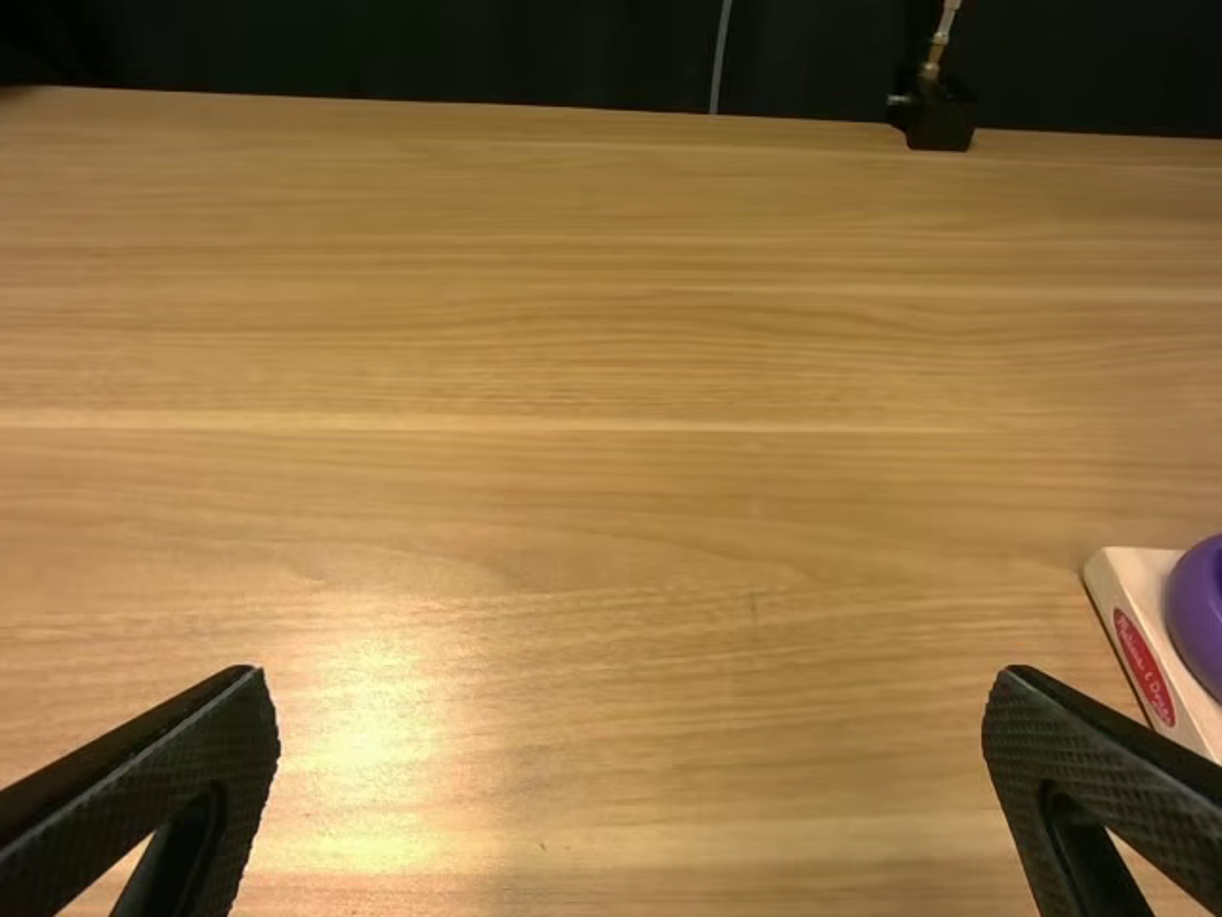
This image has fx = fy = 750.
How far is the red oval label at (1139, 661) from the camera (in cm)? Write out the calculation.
Physical size ≈ 3.8 cm
Edges: (1113, 609), (1171, 725)
Size in pixels = sqrt((1171 - 1113)^2 + (725 - 609)^2) = 130 px
Depth = focal length * physical size / size in pixels = 750 * 3.8 / 130 = 21.9 cm
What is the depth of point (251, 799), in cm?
7.6
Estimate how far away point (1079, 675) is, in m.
0.238
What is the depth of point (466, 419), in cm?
30.8
